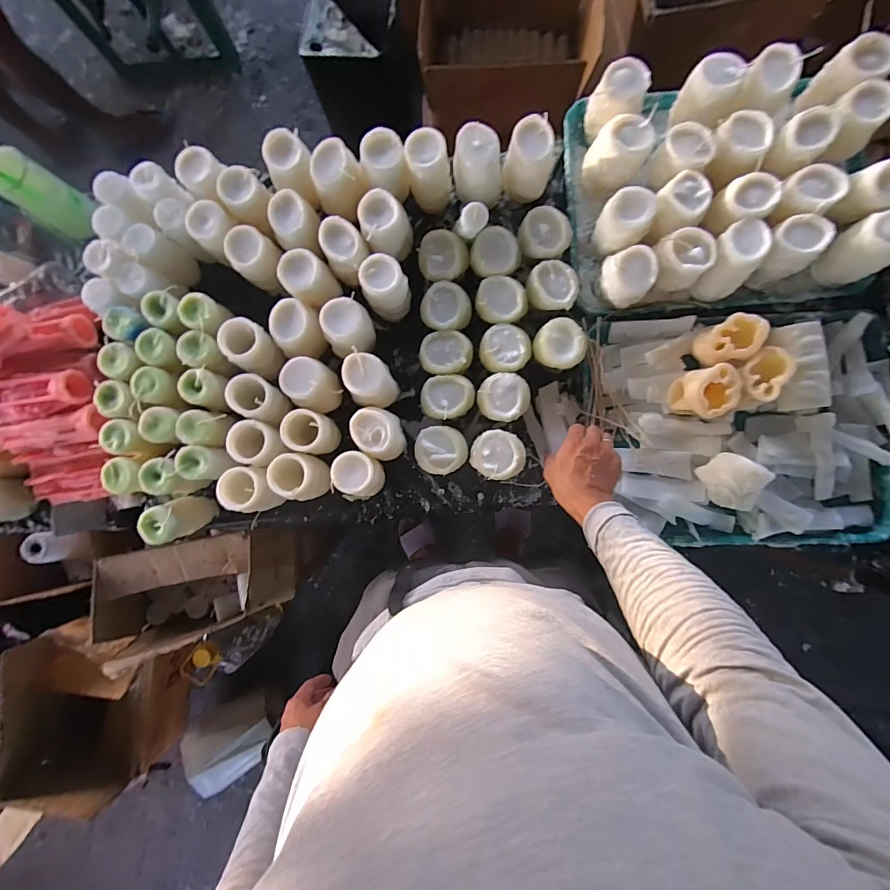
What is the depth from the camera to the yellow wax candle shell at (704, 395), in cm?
59.4
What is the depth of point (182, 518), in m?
0.613
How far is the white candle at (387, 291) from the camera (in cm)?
63.3
